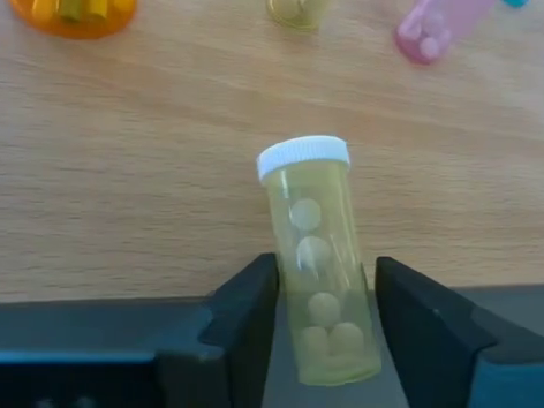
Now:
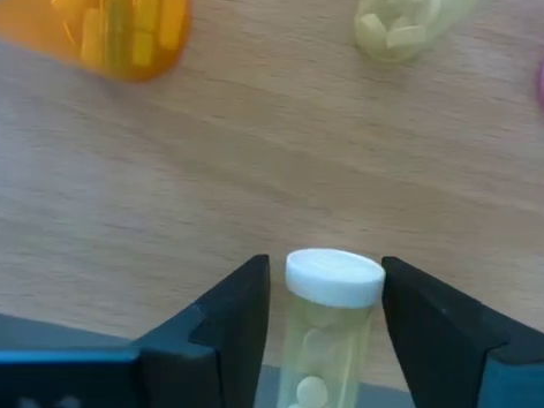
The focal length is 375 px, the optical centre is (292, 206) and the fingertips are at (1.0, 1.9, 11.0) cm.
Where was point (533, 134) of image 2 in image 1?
[409, 73]
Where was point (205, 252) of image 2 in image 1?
[182, 184]
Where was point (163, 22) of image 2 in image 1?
out of view
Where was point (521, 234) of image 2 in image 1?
[432, 137]
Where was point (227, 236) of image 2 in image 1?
[200, 166]
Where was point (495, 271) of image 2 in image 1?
[424, 168]
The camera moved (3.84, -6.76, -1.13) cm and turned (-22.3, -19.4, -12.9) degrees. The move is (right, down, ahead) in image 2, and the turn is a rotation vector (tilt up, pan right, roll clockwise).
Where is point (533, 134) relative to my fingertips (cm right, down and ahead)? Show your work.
Match in image 1: (409, 73)
Lens distortion: small
Corrected for the turn = (409, 73) rotated by (22.3, 19.4, 12.9) degrees = (704, -125)
Shift in y = -125 - 134 = -259 px
Pixels from centre = -125 - 206 = -331 px
Depth = (focal length × move down - pixels from centre × move ahead) / shift = (375 × (-6.76) - (-331) × (-1.13)) / (-259) = (-2535 - 374.03) / (-259) = -2909.03 / (-259) = 11.2 cm
Right of the camera = (x - centre x) × depth / focal length = (533 - 292) × 11.2 / 375 = 7.2 cm
Down from the camera = (y - centre y) × depth / focal length = (134 - 206) × 11.2 / 375 = -2.2 cm
From the fingertips = (right, down, depth) - fingertips = (7.2, -2.2, 11.2) - (1.0, 1.9, 11.0) = (6.2, -4.1, 0.2) cm
Would closing now pinch that exact spot? no
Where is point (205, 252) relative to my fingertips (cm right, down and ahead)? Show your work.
Match in image 1: (182, 184)
Lens distortion: small
Corrected for the turn = (182, 184) rotated by (22.3, 19.4, 12.9) degrees = (333, 18)
Shift in y = 18 - 252 = -234 px
Pixels from centre = 18 - 206 = -188 px
Depth = (focal length × move down - pixels from centre × move ahead) / shift = (375 × (-6.76) - (-188) × (-1.13)) / (-234) = (-2535 - 212.44) / (-234) = -2747.44 / (-234) = 11.7 cm
Right of the camera = (x - centre x) × depth / focal length = (205 - 292) × 11.7 / 375 = -2.7 cm
Down from the camera = (y - centre y) × depth / focal length = (252 - 206) × 11.7 / 375 = 1.4 cm
From the fingertips = (right, down, depth) - fingertips = (-2.7, 1.4, 11.7) - (1.0, 1.9, 11.0) = (-3.7, -0.5, 0.7) cm
Would closing now pinch that exact spot? maybe
